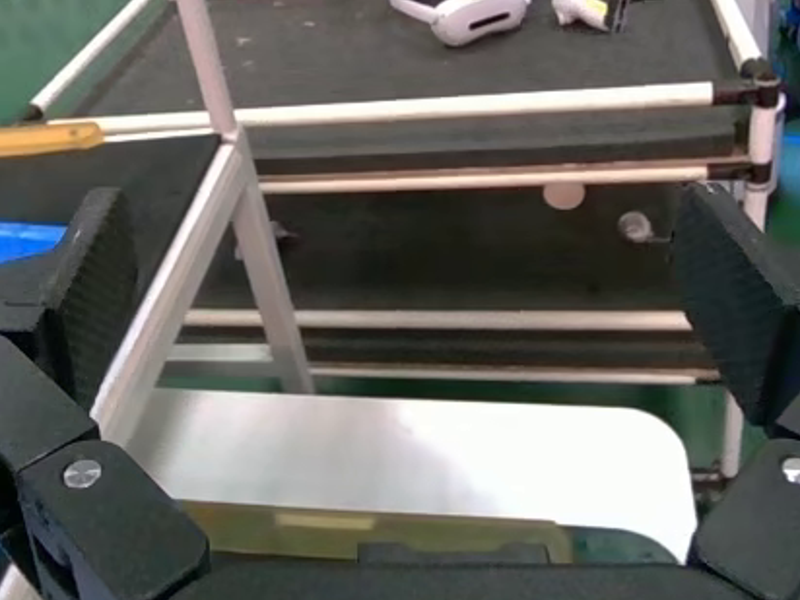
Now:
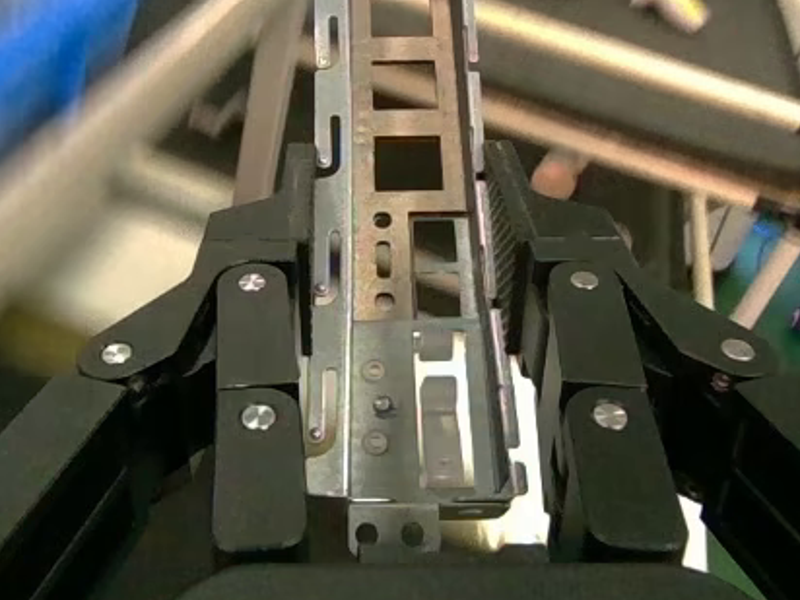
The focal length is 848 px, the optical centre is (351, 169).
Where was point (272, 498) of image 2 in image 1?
on the gripper
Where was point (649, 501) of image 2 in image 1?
on the gripper
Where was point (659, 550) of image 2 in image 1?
on the gripper
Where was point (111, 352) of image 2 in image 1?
on the gripper
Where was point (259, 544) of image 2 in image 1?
on the gripper
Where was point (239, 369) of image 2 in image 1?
on the gripper
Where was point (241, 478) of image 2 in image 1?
on the gripper
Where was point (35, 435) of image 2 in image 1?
on the gripper
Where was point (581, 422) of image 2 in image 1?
on the gripper
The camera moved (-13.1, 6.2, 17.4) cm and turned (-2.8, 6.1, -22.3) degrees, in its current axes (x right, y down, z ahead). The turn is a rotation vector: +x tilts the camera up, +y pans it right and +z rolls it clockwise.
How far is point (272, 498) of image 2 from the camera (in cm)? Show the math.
Match in image 1: it moves with the camera, so can't triangulate
Estimated depth ≈ 8.6 cm
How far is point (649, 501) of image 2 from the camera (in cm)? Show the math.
Match in image 1: it moves with the camera, so can't triangulate
Estimated depth ≈ 8.4 cm
